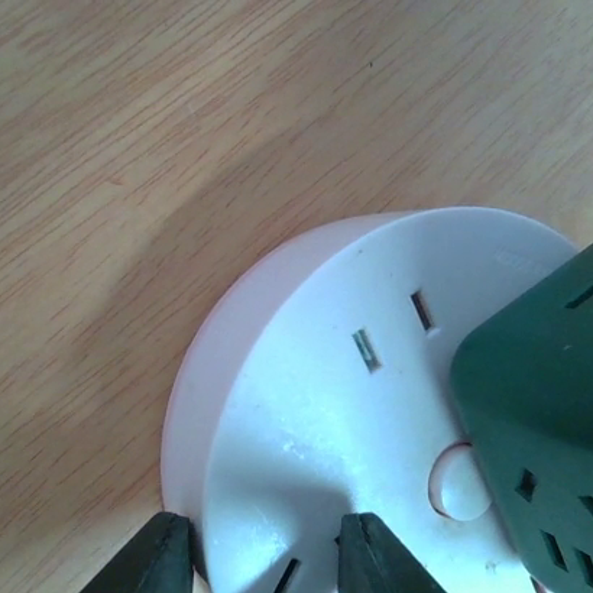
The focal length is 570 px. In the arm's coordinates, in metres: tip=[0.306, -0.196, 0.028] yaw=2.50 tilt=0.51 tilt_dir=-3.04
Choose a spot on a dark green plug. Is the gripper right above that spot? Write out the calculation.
Dark green plug: pixel (592, 386)
Going straight down, the gripper lands at: (265, 543)
Gap right in the image ≈ 0.030 m
Gap up in the image ≈ 0.031 m
Image right, in the arm's axes = (cos(yaw), sin(yaw)) = (cos(2.50), sin(2.50)) = (-0.801, 0.598)
Image up, in the arm's axes = (-sin(yaw), cos(yaw)) = (-0.598, -0.801)
Move = gap right × image right + gap up × image up = 0.030 × (-0.801, 0.598) + 0.031 × (-0.598, -0.801) = (-0.043, -0.007) m
Goal = tip + move = (0.306, -0.196) + (-0.043, -0.007) = (0.263, -0.203) m
Length of the move = √((-0.043)² + (-0.007)²) = 0.044 m
Lined up (within 0.02 m)? 0.044 ≥ 0.02, so no
